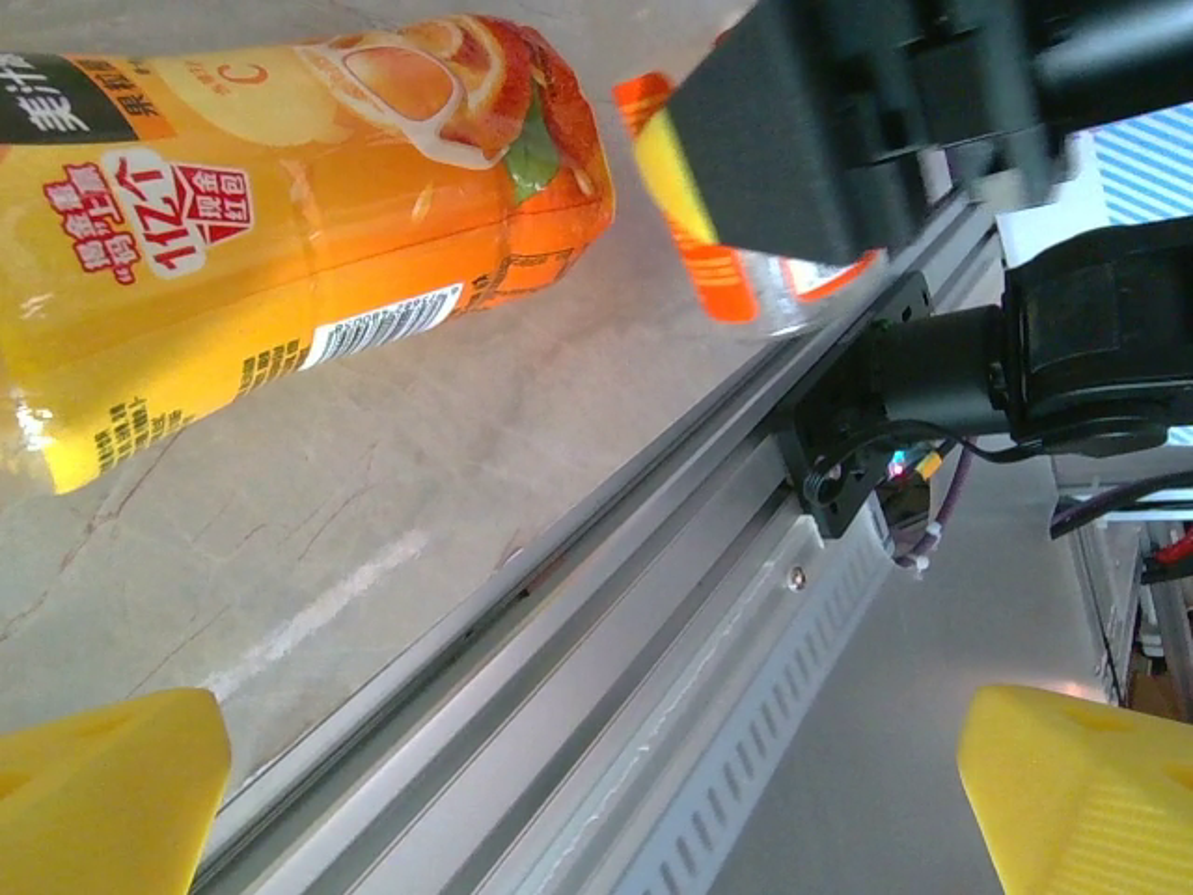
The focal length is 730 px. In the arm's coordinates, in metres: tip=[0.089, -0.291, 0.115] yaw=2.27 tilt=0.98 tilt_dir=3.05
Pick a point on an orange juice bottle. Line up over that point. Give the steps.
Orange juice bottle: pixel (280, 206)
Spot straight below the gripper: (262, 666)
Gap right in the picture ≈ -0.028 m (measured in the arm's xy plane; from this camera angle, the point appears right of the landing spot)
Gap up in the picture ≈ 0.074 m
Picture right, in the arm's axes = (cos(yaw), sin(yaw)) = (cos(2.27), sin(2.27)) = (-0.644, 0.765)
Picture up, in the arm's axes = (-sin(yaw), cos(yaw)) = (-0.765, -0.644)
Move = gap right × picture right + gap up × picture up = -0.028 × (-0.644, 0.765) + 0.074 × (-0.765, -0.644) = (-0.039, -0.069) m
Target = tip + move = (0.089, -0.291) + (-0.039, -0.069) = (0.050, -0.360) m
Length of the move = √((-0.039)² + (-0.069)²) = 0.079 m
Lined up already (within 0.02 m)? 0.079 ≥ 0.02, so no
